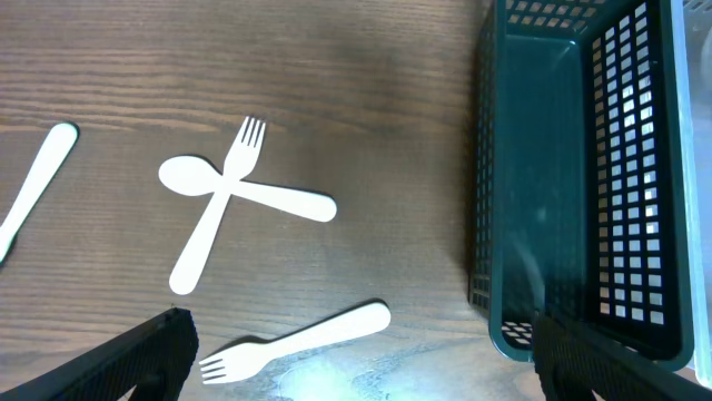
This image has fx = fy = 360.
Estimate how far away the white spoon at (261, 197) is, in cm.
32.3
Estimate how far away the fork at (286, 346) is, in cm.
29.2
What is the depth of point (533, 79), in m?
0.343
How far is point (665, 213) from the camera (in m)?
0.243
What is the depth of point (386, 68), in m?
0.343
